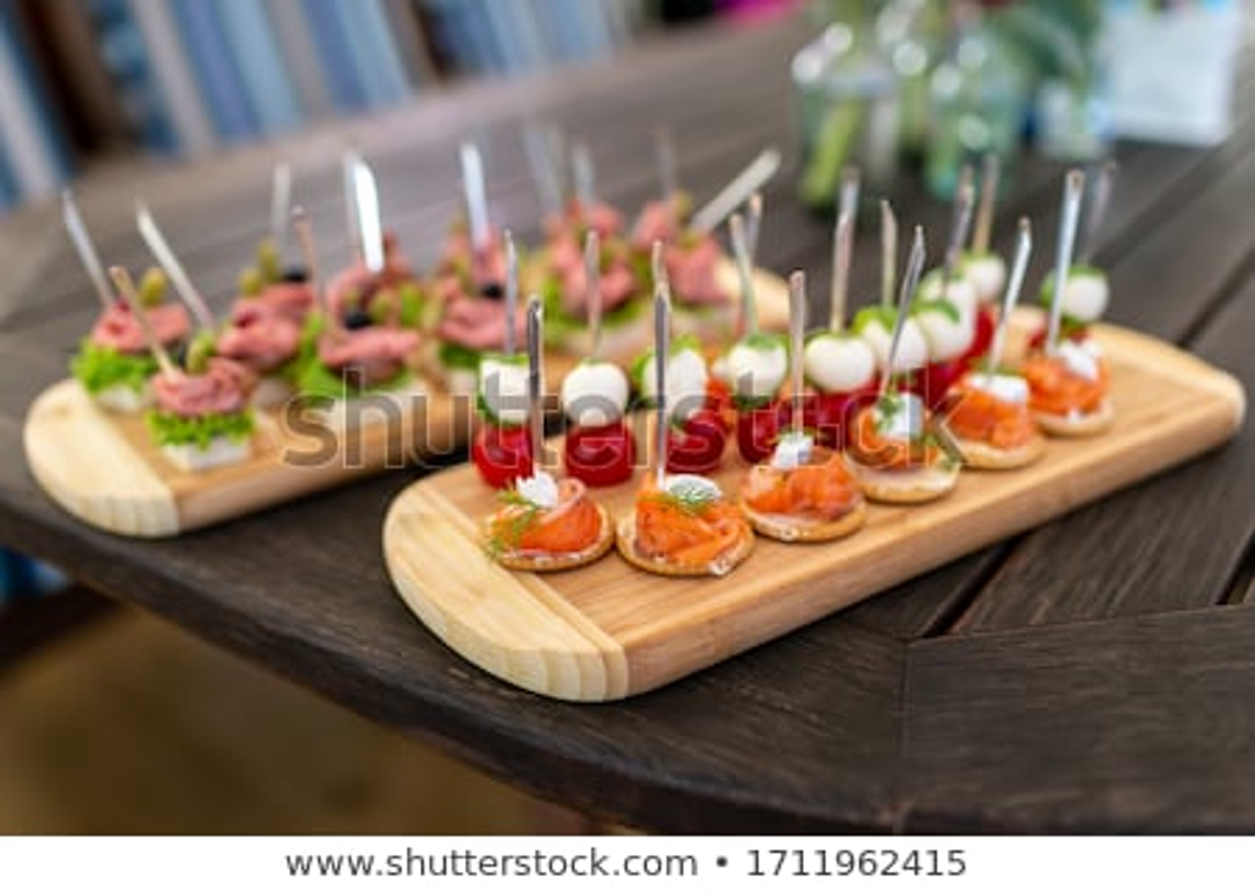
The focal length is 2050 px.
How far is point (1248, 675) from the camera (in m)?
0.71
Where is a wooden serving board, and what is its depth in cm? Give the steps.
Pixel: (776, 578)
Edges: (433, 628), (1236, 427)
Size in pixels = sqrt((1236 - 433)**2 + (628 - 427)**2) = 828 px
Physical size ~ 30.9 cm
Depth = focal length * physical size / size in pixels = 2050 * 30.9 / 828 = 76.5 cm
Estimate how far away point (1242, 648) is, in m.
0.73
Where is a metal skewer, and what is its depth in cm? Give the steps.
Pixel: (662, 372)
Edges: (659, 489), (662, 280)
Size in pixels = sqrt((662 - 659)**2 + (489 - 280)**2) = 209 px
Physical size ~ 7.6 cm
Depth = focal length * physical size / size in pixels = 2050 * 7.6 / 209 = 74.5 cm
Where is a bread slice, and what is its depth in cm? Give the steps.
Pixel: (681, 567)
Edges: (620, 550), (748, 556)
Size in pixels = sqrt((748 - 620)**2 + (556 - 550)**2) = 128 px
Physical size ~ 4.8 cm
Depth = focal length * physical size / size in pixels = 2050 * 4.8 / 128 = 76.9 cm
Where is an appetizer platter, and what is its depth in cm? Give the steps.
Pixel: (801, 491)
Edges: (416, 609), (1195, 358)
Size in pixels = sqrt((1195 - 416)**2 + (609 - 358)**2) = 818 px
Physical size ~ 31.6 cm
Depth = focal length * physical size / size in pixels = 2050 * 31.6 / 818 = 79.2 cm
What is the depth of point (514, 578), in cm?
76.8
